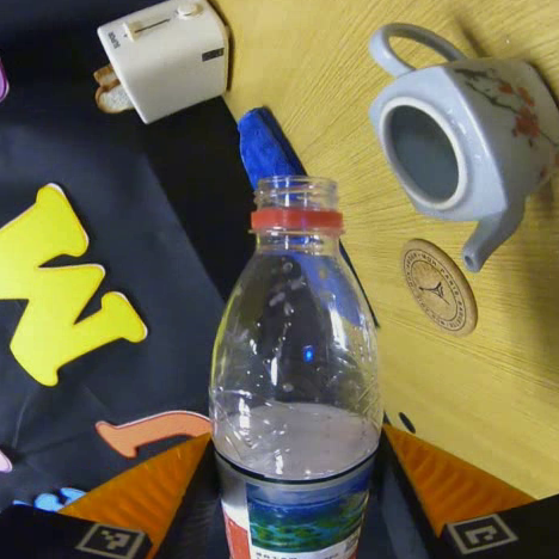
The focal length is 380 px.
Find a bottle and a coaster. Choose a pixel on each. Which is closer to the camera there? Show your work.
Bottle: pixel (293, 360), depth ~ 10.0 cm
Coaster: pixel (430, 272), depth ~ 33.9 cm
Compare the depths: 10.0 < 33.9
Answer: bottle
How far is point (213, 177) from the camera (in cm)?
61.0
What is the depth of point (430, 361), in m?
0.46
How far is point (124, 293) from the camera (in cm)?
61.2
